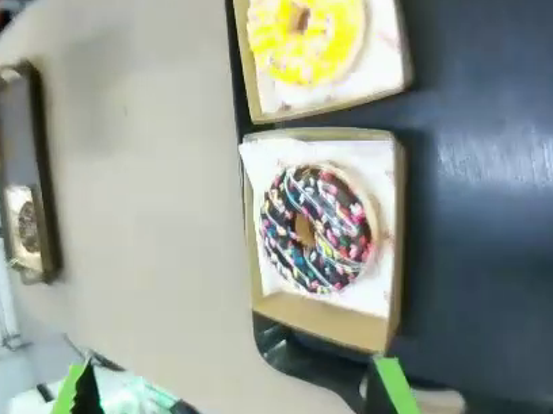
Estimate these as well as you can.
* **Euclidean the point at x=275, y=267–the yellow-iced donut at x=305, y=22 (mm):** 177
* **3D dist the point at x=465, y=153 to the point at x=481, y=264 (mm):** 69
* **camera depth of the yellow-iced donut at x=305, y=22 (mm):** 312
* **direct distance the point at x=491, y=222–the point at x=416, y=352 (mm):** 108
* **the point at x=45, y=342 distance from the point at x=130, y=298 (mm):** 3333
